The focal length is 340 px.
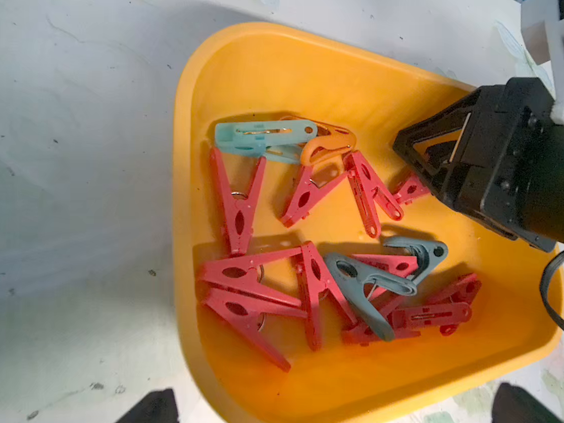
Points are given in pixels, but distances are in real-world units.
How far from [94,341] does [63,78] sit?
0.384 ft

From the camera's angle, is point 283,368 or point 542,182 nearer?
point 542,182

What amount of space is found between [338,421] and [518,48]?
466mm

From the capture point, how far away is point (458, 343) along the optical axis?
0.661ft

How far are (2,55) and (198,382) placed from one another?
165 mm

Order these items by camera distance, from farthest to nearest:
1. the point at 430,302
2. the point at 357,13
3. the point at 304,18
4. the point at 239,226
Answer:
1. the point at 357,13
2. the point at 304,18
3. the point at 430,302
4. the point at 239,226

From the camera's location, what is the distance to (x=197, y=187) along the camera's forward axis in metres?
0.192

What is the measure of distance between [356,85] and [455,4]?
0.254 metres

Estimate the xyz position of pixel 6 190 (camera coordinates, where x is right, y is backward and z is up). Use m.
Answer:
(-0.115, -0.165, 0.009)

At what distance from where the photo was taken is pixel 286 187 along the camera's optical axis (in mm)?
212

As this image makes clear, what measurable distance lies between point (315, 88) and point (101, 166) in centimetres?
11.6

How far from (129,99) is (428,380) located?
202 millimetres

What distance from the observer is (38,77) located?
17.8cm

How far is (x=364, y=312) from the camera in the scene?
0.637 feet

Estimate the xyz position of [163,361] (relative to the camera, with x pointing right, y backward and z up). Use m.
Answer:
(-0.053, -0.171, -0.065)

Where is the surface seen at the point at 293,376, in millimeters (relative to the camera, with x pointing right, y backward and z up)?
(7, -172, -76)

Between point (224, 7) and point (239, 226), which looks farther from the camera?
point (224, 7)

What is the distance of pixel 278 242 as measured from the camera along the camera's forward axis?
0.665 ft

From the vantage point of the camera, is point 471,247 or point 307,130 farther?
point 471,247

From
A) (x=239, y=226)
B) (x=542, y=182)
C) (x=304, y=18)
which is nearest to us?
(x=542, y=182)

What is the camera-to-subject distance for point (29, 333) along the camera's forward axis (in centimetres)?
15.7

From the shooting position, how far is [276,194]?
0.208m

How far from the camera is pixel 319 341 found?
0.631 feet
